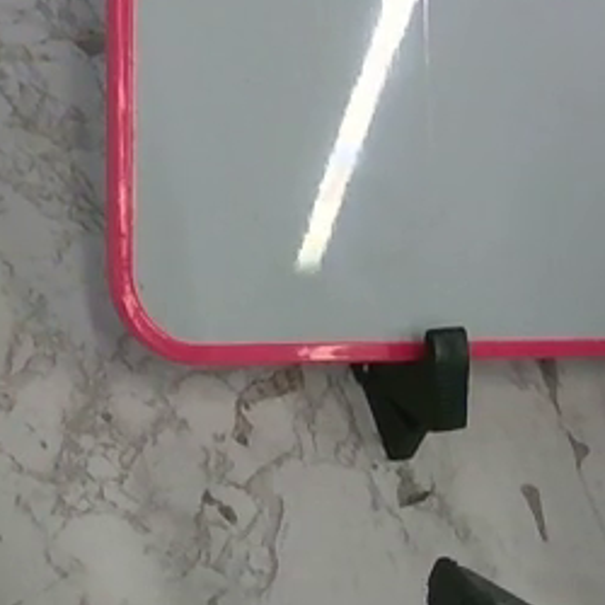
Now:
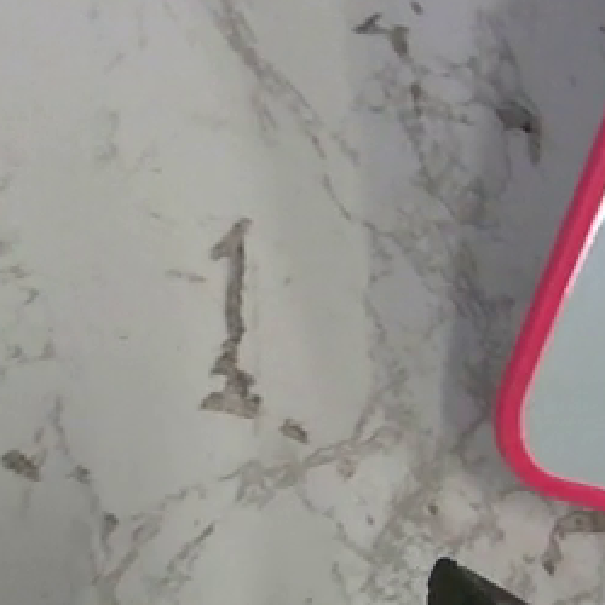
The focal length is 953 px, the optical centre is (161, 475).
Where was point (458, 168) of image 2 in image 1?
[50, 101]
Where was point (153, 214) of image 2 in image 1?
out of view
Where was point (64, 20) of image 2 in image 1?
out of view
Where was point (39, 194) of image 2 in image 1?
out of view
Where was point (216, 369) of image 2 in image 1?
out of view
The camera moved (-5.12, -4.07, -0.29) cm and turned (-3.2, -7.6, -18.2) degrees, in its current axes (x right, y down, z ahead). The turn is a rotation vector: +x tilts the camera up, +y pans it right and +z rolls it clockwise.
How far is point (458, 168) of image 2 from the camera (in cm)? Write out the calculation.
Match in image 1: (50, 101)
Lens distortion: small
With the camera's turn undone = (50, 101) rotated by (3.2, 7.6, 18.2) degrees = (308, 42)
Disparity in x = 308 - 458 = -150 px
Pixels from centre = 308 - 161 = 147 px
Depth = (focal length × move right - pixels from centre × move ahead) / disparity = (953 × (-5.12) - 147 × (-0.29)) / (-150) = (-4879.36 - (-42.63)) / (-150) = -4836.73 / (-150) = 32.2 cm
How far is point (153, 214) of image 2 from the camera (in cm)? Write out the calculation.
Match in image 1: out of view, so can't triangulate
Depth by eye ≈ 27.3 cm
